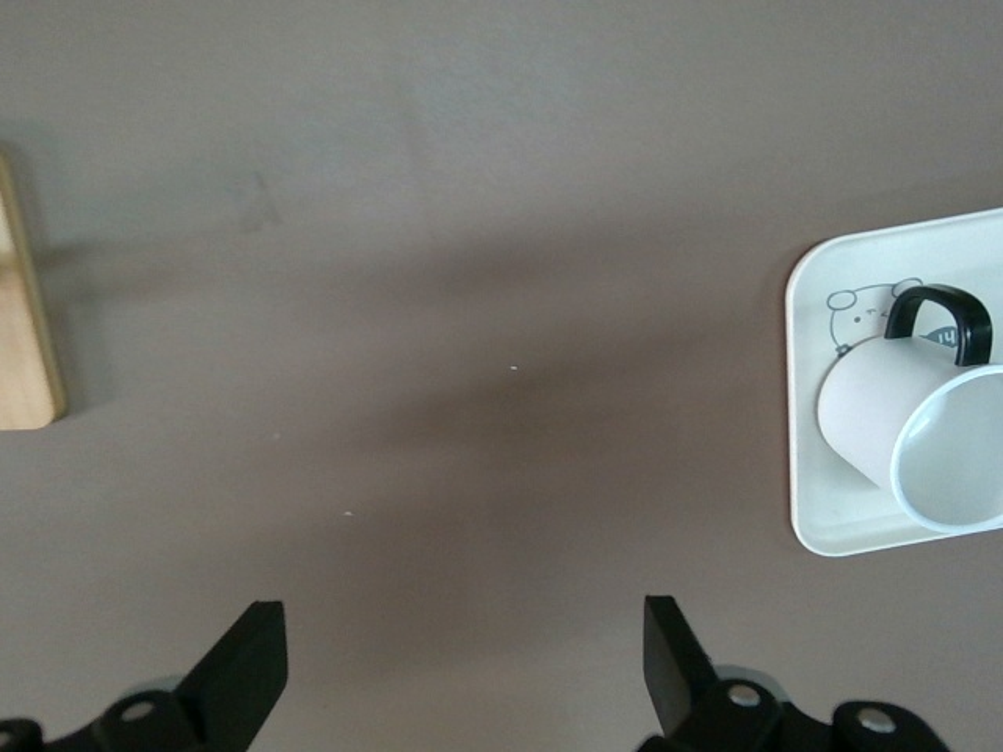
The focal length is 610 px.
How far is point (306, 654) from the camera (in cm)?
43.1
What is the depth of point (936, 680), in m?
0.470
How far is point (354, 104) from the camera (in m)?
0.323
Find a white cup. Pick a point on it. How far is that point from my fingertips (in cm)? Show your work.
Where the fingertips would meet: at (468, 612), depth ≈ 16.4 cm
White cup: at (911, 415), depth ≈ 30.4 cm
Ahead = object depth - fingertip depth = 30.4 - 16.4 = 14.0 cm
Right of the fingertips ≈ 21.5 cm
Down from the fingertips ≈ -4.5 cm
Straight-line distance = √(ahead² + right² + down²) = √(14.0² + 21.5² + (-4.5)²) = 26.0 cm
